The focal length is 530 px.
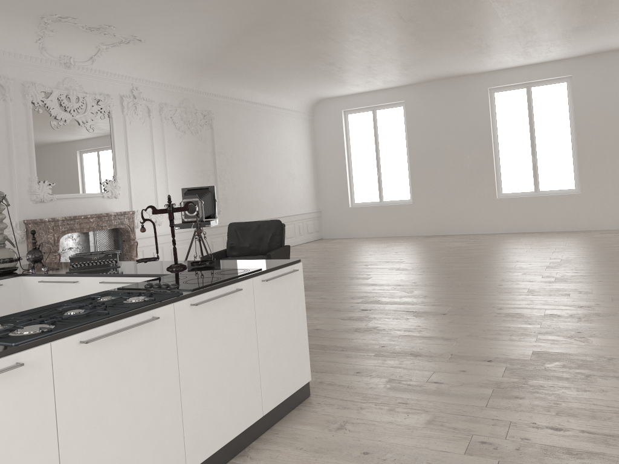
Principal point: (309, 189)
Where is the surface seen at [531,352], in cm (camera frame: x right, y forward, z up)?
(165, 396, -121)

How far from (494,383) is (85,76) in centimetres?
719

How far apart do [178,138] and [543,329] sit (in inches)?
285

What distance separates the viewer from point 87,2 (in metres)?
6.46

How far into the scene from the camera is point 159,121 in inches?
373

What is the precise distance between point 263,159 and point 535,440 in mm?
10179

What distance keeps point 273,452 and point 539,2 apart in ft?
24.2

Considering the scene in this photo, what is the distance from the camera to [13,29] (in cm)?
695

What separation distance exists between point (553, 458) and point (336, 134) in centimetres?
1235

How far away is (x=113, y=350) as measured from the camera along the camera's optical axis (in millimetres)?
2079

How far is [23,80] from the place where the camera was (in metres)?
7.22

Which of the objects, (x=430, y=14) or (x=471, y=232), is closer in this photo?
(x=430, y=14)

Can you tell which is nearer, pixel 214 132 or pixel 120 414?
pixel 120 414

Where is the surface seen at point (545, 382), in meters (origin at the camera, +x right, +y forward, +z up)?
(1.49, 3.38, -1.22)

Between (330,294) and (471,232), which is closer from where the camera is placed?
(330,294)

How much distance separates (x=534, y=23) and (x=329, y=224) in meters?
7.61

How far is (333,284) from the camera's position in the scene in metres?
7.45

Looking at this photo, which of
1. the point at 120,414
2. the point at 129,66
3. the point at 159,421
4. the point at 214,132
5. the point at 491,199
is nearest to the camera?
the point at 120,414

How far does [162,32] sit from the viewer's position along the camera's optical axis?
25.8ft

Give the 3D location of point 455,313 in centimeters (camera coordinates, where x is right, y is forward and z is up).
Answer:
(145, 532, -123)

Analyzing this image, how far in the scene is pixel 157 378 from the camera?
227 cm

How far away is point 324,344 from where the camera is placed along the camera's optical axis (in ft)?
15.0

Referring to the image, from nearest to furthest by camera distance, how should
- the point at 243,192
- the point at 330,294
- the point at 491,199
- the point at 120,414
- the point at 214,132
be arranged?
the point at 120,414
the point at 330,294
the point at 214,132
the point at 243,192
the point at 491,199
